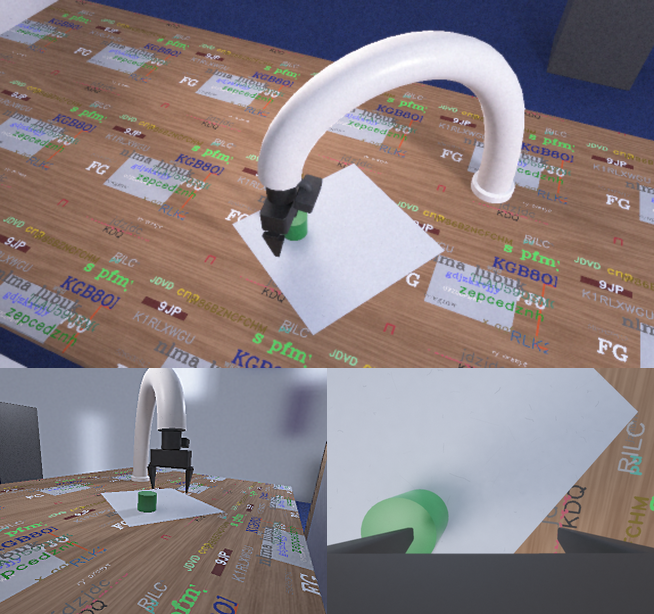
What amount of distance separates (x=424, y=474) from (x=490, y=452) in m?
0.067

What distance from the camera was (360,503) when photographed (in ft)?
0.574

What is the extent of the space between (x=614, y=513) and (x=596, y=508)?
0.065ft

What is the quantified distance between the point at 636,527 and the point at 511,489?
0.137 meters

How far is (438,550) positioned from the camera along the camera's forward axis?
0.185m

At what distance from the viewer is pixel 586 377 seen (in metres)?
0.169

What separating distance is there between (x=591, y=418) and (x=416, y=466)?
6.80 inches

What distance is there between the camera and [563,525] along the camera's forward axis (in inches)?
7.38

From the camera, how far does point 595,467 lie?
18.1cm

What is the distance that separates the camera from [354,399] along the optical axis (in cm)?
16.2

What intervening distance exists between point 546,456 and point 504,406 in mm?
62

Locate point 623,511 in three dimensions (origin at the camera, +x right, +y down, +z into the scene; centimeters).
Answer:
(13.6, 2.1, 18.8)

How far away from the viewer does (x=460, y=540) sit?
0.184 meters

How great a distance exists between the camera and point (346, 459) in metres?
0.169

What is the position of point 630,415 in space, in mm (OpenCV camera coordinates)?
(133, -72, 175)

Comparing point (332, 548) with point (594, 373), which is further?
point (594, 373)

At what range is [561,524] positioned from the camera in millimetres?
187

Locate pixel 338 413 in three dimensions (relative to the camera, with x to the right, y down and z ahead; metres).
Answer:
(-0.139, -0.071, 0.163)

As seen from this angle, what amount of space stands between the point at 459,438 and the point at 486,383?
0.056 meters

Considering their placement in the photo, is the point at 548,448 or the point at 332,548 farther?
the point at 548,448
